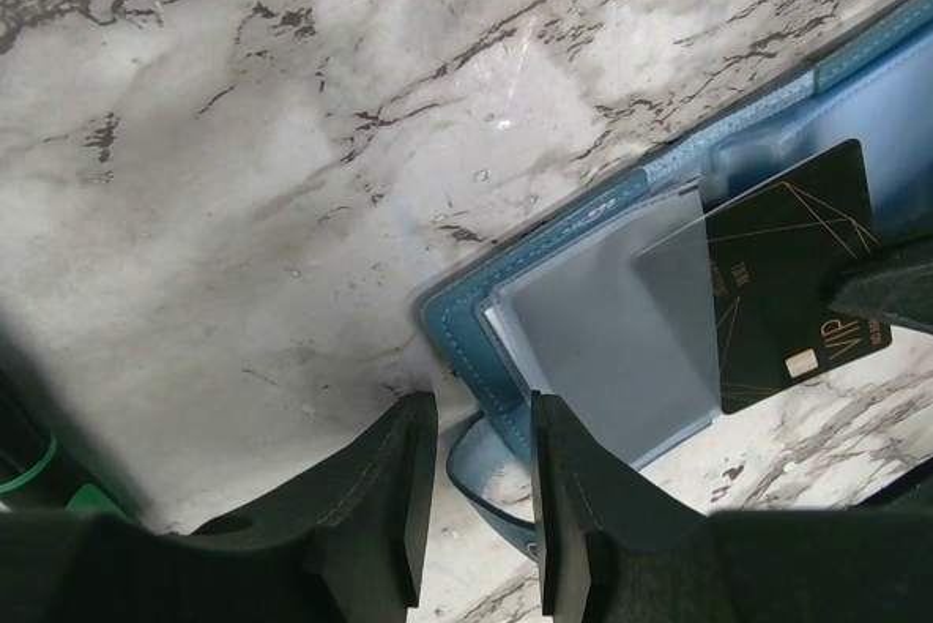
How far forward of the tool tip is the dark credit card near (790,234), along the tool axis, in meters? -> 0.033 m.
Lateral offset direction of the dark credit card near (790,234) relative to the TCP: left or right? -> Right.
